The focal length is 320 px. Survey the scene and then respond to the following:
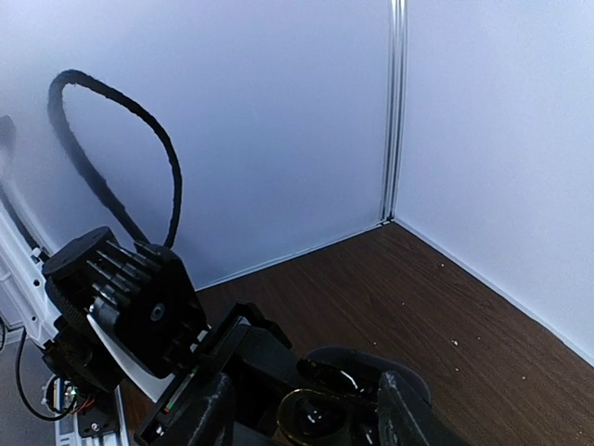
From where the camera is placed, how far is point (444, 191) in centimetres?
66.8

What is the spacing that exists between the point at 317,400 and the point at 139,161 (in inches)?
20.18

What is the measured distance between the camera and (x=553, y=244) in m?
0.445

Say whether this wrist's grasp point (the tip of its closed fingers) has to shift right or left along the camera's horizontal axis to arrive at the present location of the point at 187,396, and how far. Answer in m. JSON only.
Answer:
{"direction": "left", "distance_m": 0.054}

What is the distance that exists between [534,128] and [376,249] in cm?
42.6

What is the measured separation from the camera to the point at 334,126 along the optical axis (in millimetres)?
661

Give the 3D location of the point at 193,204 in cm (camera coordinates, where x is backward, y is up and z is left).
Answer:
(-57.9, 3.1, 20.6)

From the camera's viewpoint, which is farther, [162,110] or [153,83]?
[162,110]

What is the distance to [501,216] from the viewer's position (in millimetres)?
542

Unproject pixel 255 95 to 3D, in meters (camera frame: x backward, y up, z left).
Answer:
(-0.545, 0.231, 0.084)

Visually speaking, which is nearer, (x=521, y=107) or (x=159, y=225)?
(x=521, y=107)

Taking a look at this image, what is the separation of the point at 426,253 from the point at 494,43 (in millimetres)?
472

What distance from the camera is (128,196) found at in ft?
1.664

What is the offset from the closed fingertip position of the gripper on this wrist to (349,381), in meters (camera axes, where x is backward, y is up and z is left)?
(-0.012, -0.004, -0.016)

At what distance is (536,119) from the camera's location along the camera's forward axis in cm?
42.0

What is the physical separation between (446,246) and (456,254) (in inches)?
1.25

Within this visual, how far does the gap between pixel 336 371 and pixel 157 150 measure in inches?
19.89

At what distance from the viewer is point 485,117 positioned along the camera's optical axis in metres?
0.516

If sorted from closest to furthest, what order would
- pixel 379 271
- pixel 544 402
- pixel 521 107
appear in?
pixel 544 402 → pixel 521 107 → pixel 379 271

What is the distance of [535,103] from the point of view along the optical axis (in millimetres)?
412

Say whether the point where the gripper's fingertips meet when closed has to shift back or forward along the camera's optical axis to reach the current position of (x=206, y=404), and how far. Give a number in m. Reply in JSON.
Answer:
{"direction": "back", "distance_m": 0.021}

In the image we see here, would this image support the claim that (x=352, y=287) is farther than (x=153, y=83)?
Yes

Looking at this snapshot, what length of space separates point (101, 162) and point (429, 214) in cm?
71.3

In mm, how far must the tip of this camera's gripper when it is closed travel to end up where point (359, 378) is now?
23

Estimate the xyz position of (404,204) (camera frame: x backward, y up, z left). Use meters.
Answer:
(-0.803, 0.043, -0.271)

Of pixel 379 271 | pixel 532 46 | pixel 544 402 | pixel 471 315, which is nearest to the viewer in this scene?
pixel 544 402

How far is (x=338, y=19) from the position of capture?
1.798ft
